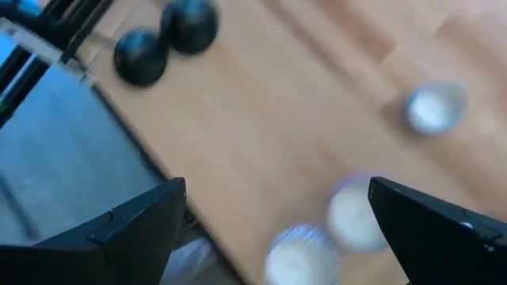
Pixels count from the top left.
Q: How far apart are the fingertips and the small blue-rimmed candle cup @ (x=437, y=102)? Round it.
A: 31 cm.
